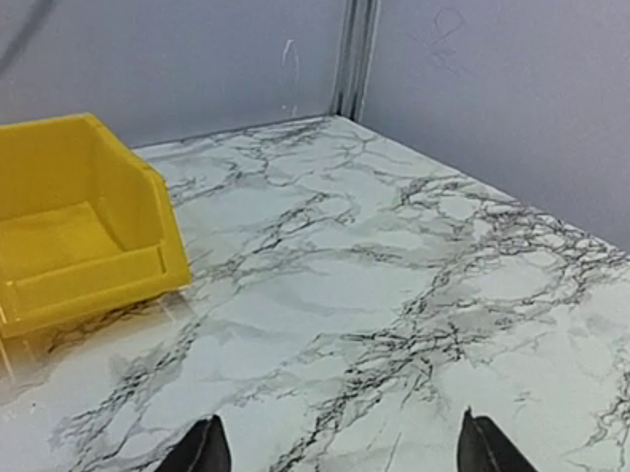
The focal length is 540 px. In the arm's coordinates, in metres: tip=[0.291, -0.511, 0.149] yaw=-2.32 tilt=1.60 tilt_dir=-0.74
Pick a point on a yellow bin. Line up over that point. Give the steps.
Yellow bin: at (70, 214)
Going straight down, the gripper lands: below the picture
Gap right in the picture ~ -0.201 m
Gap up in the picture ~ 0.288 m
Picture right, in the arm's axes = (cos(yaw), sin(yaw)) = (cos(-2.32), sin(-2.32)) = (-0.681, -0.732)
Picture up, in the arm's axes = (-sin(yaw), cos(yaw)) = (0.732, -0.681)
Move = gap right * picture right + gap up * picture up = -0.201 * (-0.681, -0.732) + 0.288 * (0.732, -0.681) = (0.348, -0.049) m
Goal = tip + move = (0.291, -0.511) + (0.348, -0.049) = (0.639, -0.560) m
Length of the move = sqrt(0.348**2 + (-0.049)**2) = 0.351 m
Lined up before the move (within 0.02 m)? 0.351 >= 0.02, so no
